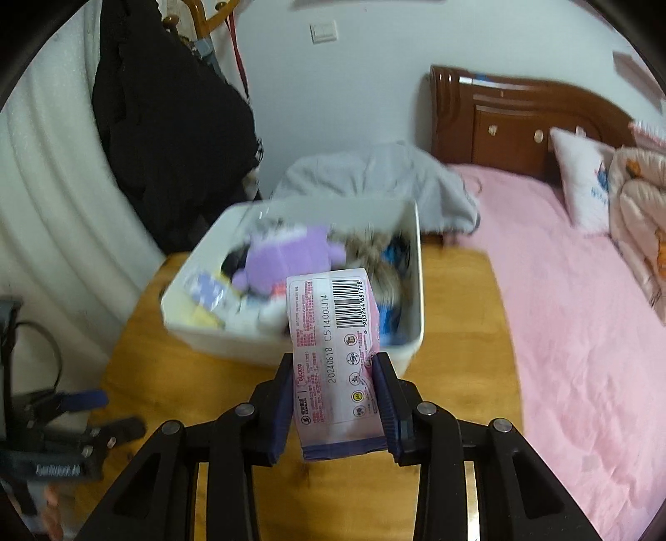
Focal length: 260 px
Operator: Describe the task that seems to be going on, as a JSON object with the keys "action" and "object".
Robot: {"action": "holding up in the gripper, perhaps to move it into or out of a bin", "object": "small packet with a barcode"}
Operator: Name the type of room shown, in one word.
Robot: Bedroom
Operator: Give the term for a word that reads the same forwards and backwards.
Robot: A palindrome
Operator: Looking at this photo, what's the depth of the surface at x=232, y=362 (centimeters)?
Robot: 31.0 cm.
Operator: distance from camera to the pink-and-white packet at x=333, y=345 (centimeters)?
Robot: 10.9 cm.
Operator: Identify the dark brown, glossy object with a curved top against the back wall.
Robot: It is the wooden headboard of a bed.
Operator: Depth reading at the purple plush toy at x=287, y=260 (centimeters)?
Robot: 23.5 cm.
